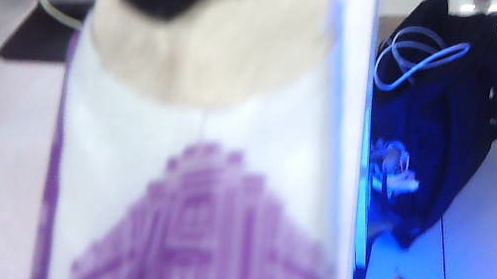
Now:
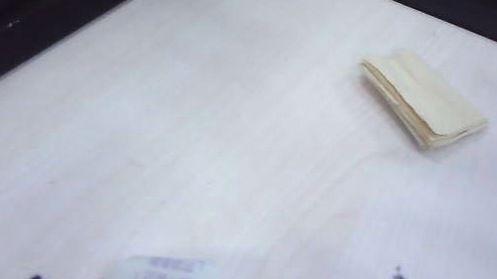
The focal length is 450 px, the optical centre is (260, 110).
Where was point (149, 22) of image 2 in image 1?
out of view
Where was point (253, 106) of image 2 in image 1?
[23, 256]
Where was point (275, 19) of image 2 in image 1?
[43, 140]
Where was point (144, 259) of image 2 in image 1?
out of view
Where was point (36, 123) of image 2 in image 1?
out of view
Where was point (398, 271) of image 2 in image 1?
out of view
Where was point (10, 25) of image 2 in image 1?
out of view
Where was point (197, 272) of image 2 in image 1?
out of view
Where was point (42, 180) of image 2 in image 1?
out of view
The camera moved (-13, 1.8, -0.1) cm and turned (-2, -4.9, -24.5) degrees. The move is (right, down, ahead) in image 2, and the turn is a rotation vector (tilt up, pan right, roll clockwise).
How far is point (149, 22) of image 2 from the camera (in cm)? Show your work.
Same point in image 1: out of view, so can't triangulate
Depth by eye ≈ 32.2 cm
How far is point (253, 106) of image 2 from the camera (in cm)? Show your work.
Same point in image 1: (23, 256)
Lens distortion: small
Corrected for the turn = (23, 256) rotated by (2, 4.9, 24.5) degrees = (37, 136)
Shift in x = 37 - 253 = -216 px
Pixels from centre = 37 - 260 = -223 px
Depth = (focal length · move right - pixels from centre · move ahead) / shift = (450 · (-13) - (-223) · (-0.1)) / (-216) = (-5850 - 22.3) / (-216) = -5872.3 / (-216) = 27.2 cm
